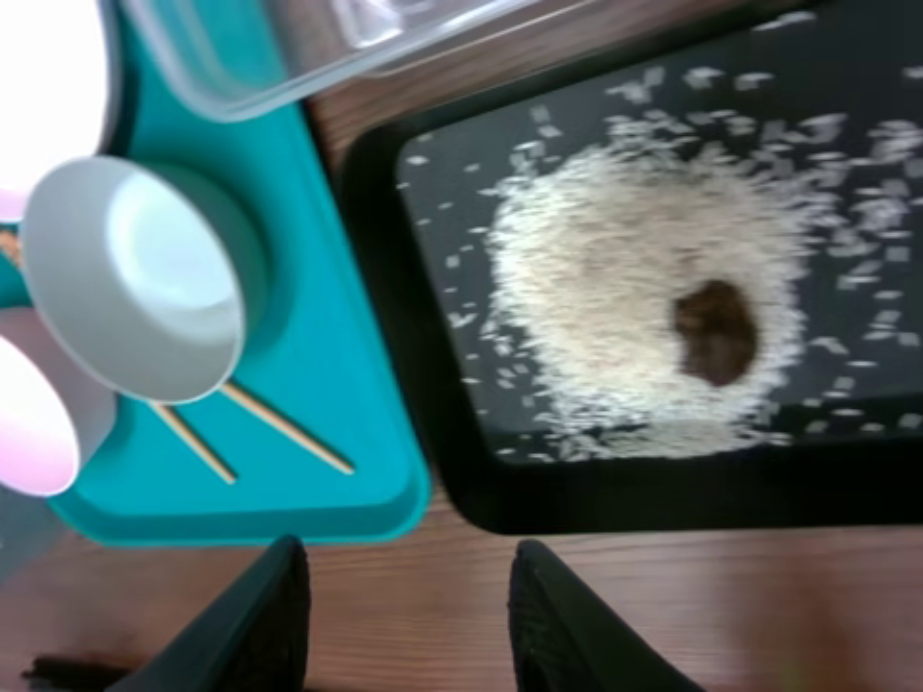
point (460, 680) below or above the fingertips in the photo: below
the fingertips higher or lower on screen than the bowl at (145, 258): lower
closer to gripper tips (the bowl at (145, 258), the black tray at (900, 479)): black tray
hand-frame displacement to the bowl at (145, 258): left 5.4 inches / down 0.9 inches / forward 9.5 inches
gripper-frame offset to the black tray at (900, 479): right 7.4 inches / down 2.9 inches / forward 4.8 inches
